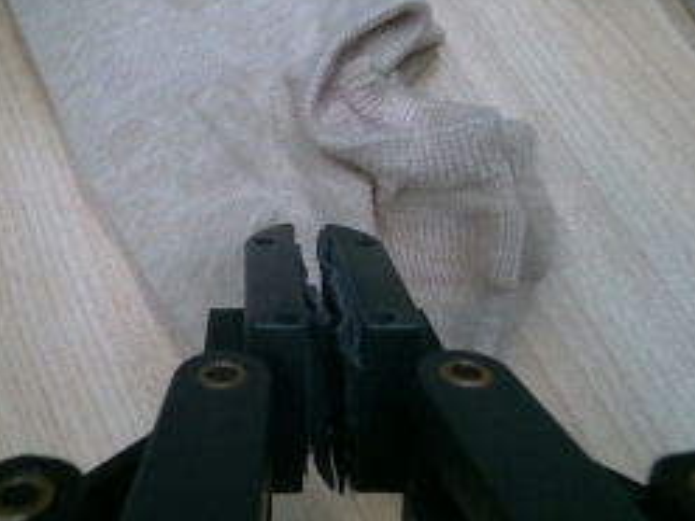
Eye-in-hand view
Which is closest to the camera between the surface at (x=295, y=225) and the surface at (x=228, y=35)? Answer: The surface at (x=295, y=225).
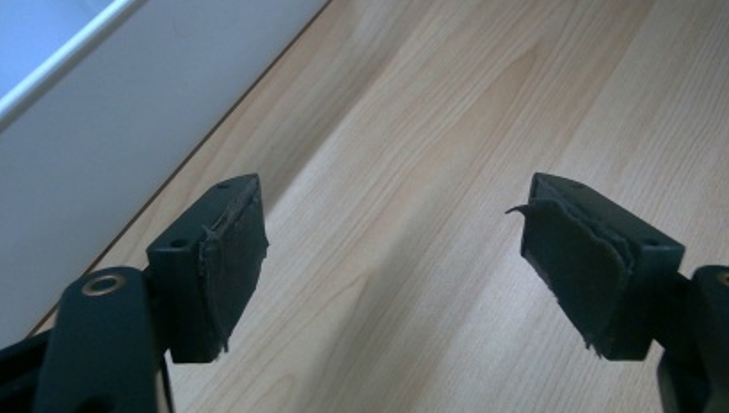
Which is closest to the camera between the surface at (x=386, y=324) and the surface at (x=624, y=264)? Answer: The surface at (x=624, y=264).
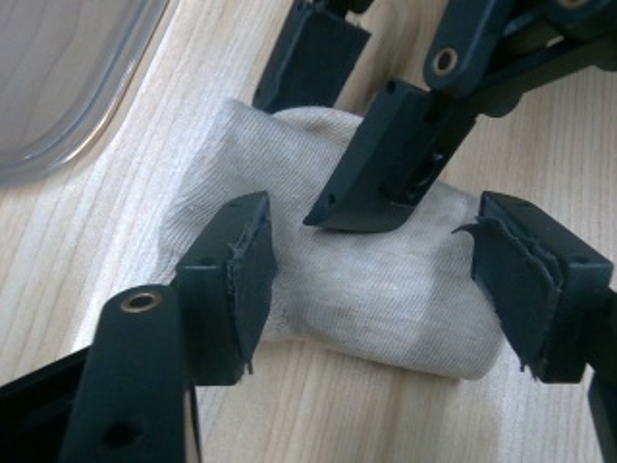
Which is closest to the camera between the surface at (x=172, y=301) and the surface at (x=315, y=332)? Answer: The surface at (x=172, y=301).
